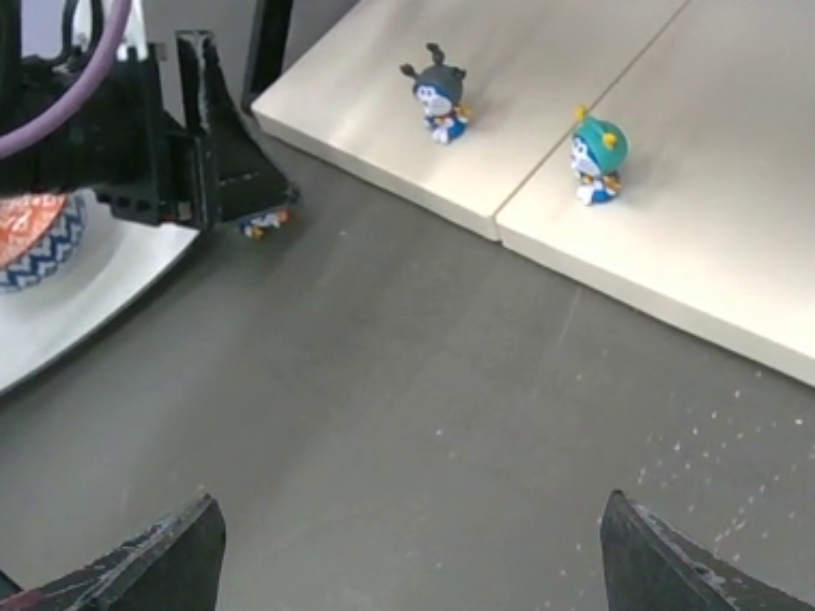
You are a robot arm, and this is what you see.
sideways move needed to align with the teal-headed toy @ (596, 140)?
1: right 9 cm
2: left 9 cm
1
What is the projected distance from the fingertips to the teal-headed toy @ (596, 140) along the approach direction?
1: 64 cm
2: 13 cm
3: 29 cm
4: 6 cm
3
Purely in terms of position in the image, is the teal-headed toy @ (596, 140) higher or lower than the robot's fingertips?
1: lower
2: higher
2
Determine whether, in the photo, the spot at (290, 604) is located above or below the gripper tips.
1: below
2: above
1
